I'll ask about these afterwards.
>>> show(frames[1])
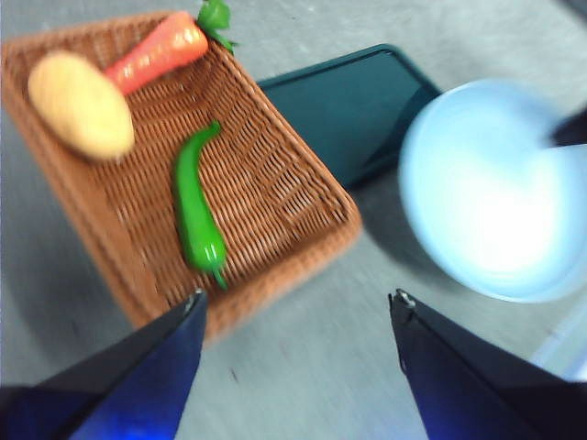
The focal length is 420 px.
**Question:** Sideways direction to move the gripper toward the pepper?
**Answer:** Left

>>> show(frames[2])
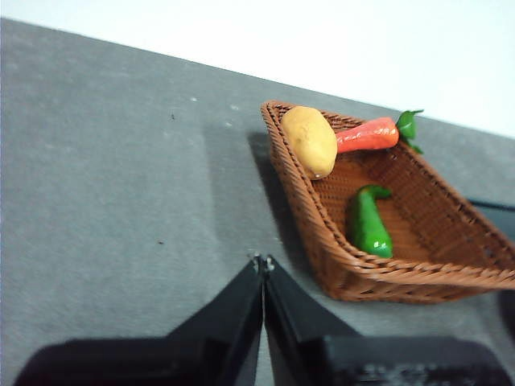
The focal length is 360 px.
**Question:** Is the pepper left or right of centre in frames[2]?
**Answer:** Right

